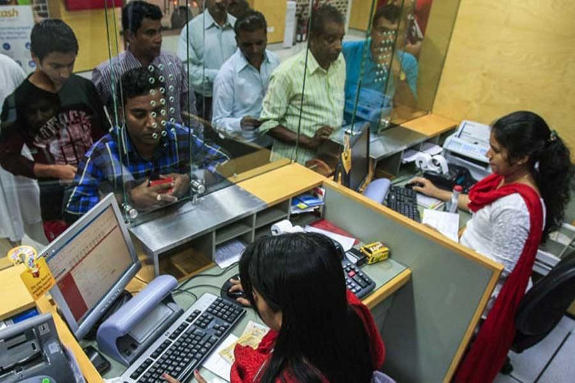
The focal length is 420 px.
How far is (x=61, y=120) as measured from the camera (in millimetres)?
1717

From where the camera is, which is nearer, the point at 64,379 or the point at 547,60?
the point at 64,379

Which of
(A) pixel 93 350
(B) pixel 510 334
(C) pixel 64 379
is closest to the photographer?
(C) pixel 64 379

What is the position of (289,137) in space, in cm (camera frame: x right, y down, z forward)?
(1, -27, 215)

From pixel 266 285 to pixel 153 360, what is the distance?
54cm

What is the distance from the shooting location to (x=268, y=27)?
7.22 feet

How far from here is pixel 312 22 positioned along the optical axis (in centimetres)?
209

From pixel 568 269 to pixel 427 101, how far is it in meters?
1.72

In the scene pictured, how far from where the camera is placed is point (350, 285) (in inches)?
61.1

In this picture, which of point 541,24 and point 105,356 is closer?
point 105,356

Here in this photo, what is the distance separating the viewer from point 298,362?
92 cm

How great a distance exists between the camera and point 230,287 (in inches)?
59.2

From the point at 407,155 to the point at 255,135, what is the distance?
99 cm

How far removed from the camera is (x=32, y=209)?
2.09 metres

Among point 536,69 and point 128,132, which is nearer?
point 128,132

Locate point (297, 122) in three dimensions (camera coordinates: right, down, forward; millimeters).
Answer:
(51, -360, 2205)

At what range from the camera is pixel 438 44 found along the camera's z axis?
2801 mm

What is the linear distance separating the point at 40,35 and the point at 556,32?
2.57 meters

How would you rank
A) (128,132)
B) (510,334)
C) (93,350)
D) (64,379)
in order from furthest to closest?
(510,334)
(128,132)
(93,350)
(64,379)

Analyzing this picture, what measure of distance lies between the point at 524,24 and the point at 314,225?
5.78ft

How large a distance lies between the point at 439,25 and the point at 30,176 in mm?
2496

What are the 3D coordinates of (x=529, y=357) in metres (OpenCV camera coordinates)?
(1.29, 0.88, 2.25)

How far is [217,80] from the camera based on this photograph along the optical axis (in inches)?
86.7
